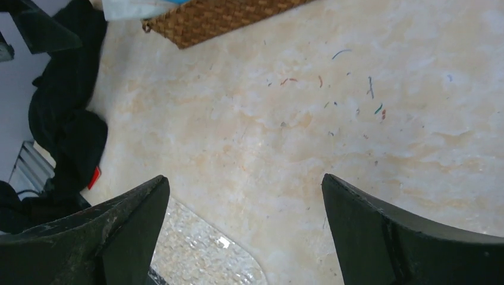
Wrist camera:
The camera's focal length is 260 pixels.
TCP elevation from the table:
0.15 m
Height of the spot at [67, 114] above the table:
0.04 m
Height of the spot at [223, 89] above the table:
0.00 m
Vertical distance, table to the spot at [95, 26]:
0.02 m
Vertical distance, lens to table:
0.28 m
